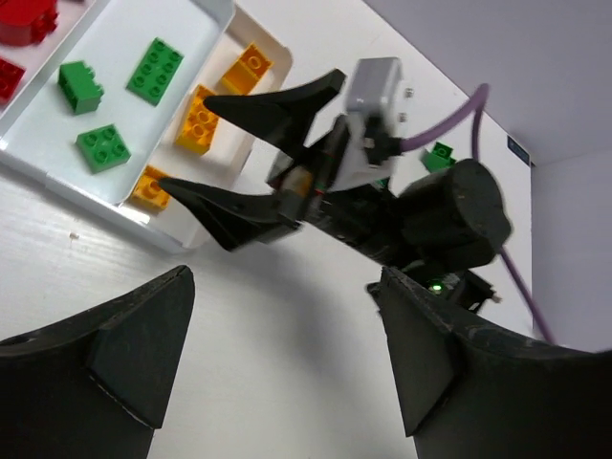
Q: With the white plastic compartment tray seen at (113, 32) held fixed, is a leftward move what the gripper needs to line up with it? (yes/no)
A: yes
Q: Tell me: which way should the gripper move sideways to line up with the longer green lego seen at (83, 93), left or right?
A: left
